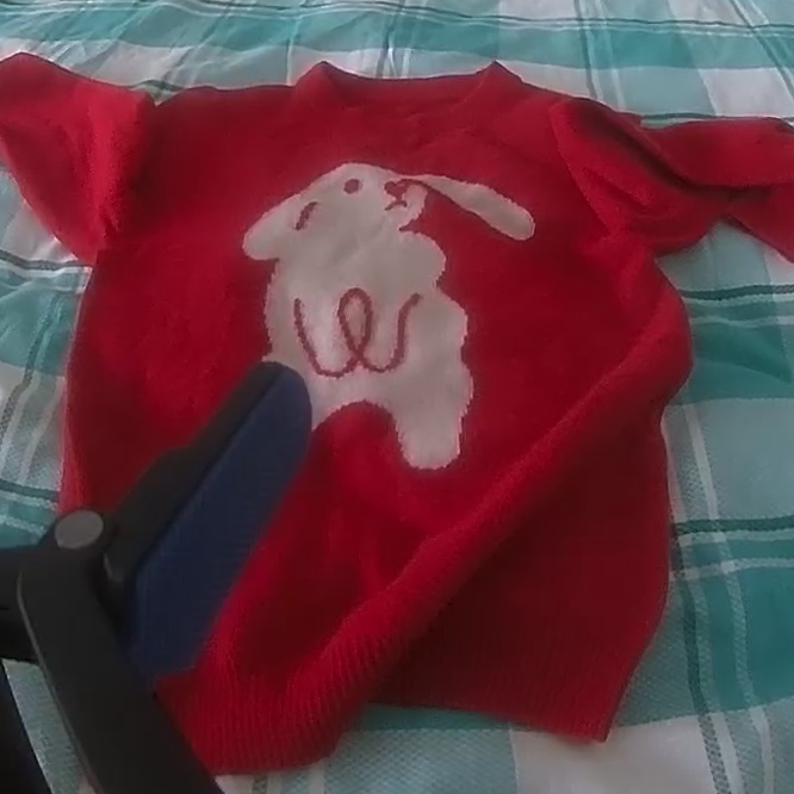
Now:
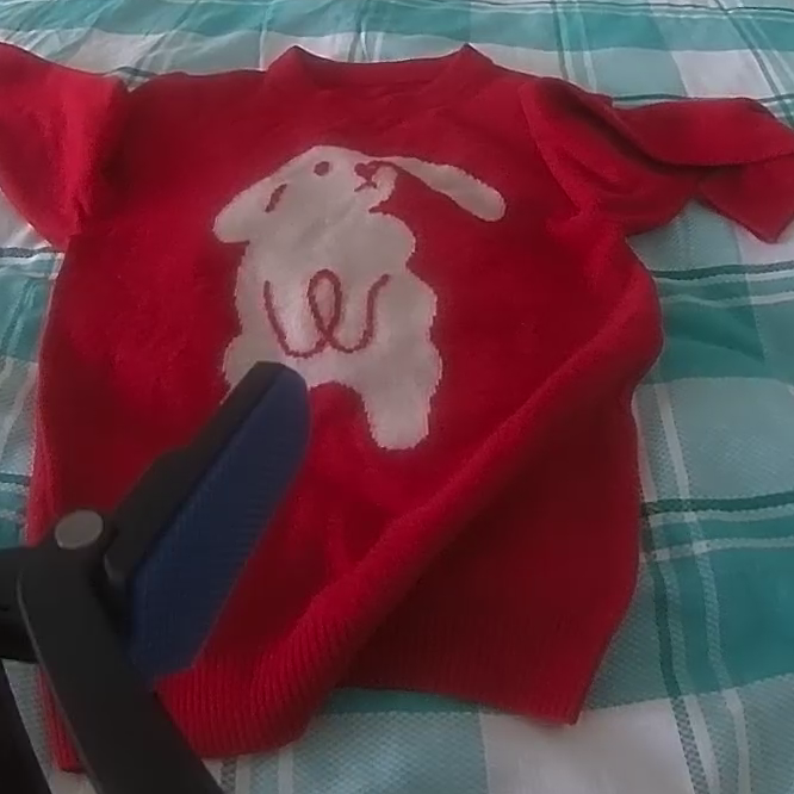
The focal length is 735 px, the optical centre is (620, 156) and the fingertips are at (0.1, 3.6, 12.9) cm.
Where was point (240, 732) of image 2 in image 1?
[271, 748]
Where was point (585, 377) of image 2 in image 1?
[616, 397]
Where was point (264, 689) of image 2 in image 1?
[295, 706]
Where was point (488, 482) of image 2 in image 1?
[521, 502]
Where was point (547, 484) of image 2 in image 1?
[579, 504]
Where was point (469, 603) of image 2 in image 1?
[501, 622]
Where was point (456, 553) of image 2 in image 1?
[488, 573]
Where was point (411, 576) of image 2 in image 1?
[445, 596]
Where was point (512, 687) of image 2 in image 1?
[542, 705]
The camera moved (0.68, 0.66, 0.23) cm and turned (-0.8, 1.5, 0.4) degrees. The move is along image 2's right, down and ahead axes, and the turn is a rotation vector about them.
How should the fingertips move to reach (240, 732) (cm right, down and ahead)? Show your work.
Same point in image 1: (271, 748)
Lens distortion: too large to triangulate
Depth ~ 17.7 cm
Right of the camera ~ -13.9 cm
Down from the camera ~ 21.0 cm
Offset = (right, down, depth) - fingertips = (-13.9, 21.0, 17.7) - (0.1, 3.6, 12.9) = (-14.0, 17.4, 4.8) cm
Between the fingers? no
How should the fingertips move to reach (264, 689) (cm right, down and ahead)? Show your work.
Same point in image 1: (295, 706)
Lens distortion: too large to triangulate
Depth ~ 19.4 cm
Right of the camera ~ -13.2 cm
Down from the camera ~ 19.8 cm
Offset = (right, down, depth) - fingertips = (-13.2, 19.8, 19.4) - (0.1, 3.6, 12.9) = (-13.3, 16.2, 6.5) cm
Between the fingers? no
